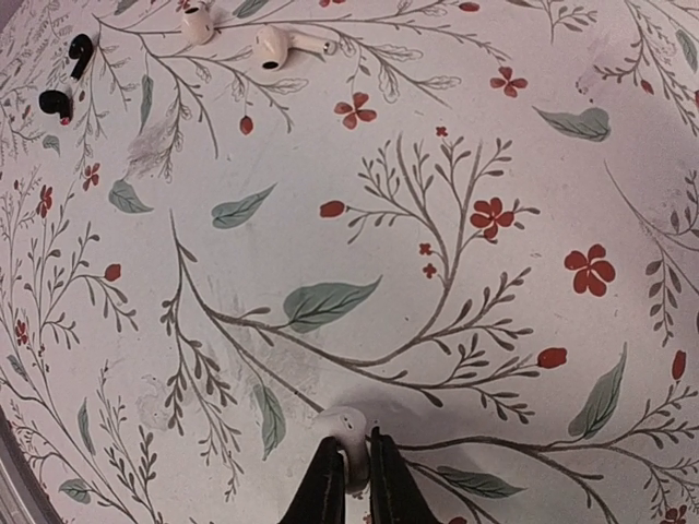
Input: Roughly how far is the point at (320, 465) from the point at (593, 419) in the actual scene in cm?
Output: about 8.4 centimetres
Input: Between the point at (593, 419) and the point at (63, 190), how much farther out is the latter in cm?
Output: about 6.3 centimetres
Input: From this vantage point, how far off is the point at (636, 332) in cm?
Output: about 9.2 centimetres
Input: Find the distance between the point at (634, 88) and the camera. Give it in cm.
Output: about 9.9 centimetres
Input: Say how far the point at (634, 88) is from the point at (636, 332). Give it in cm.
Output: about 8.7 centimetres
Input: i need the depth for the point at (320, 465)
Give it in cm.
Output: about 7.6 centimetres
